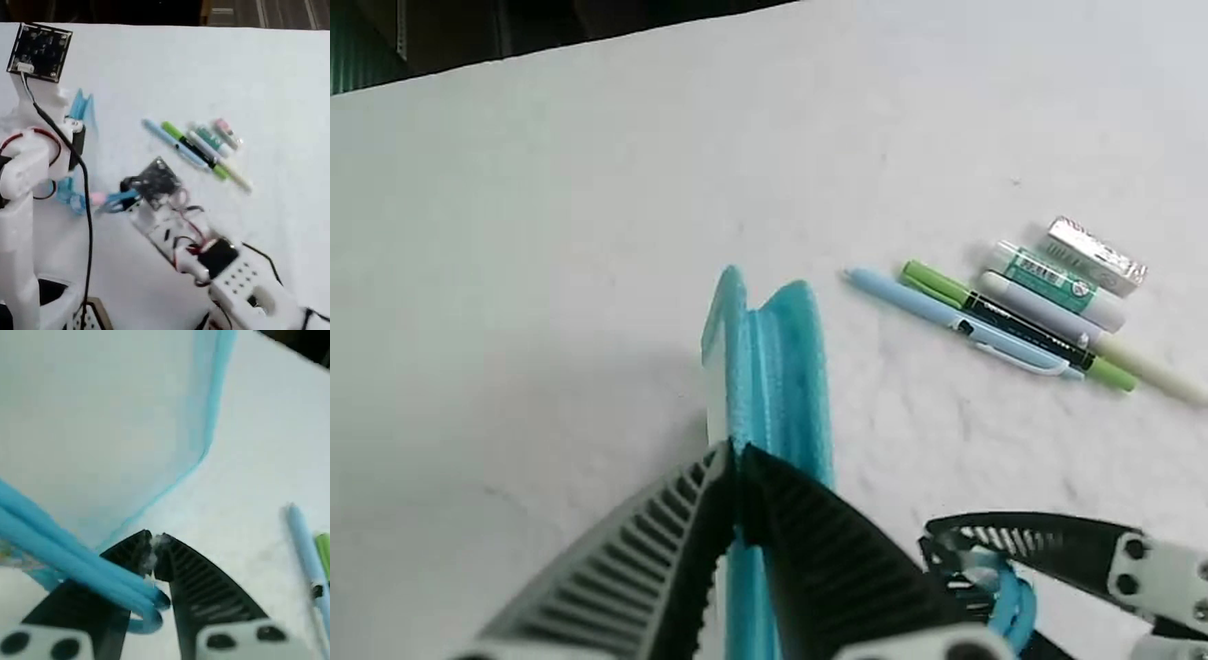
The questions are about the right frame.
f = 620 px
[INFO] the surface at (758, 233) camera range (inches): 15.1
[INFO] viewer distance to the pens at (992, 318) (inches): 13.9
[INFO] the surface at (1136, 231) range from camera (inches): 14.9
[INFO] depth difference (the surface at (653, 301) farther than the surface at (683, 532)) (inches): 10.5
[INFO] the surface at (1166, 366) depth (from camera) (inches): 13.7
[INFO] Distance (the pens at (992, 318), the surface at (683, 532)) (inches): 11.4
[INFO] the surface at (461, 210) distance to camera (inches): 15.4
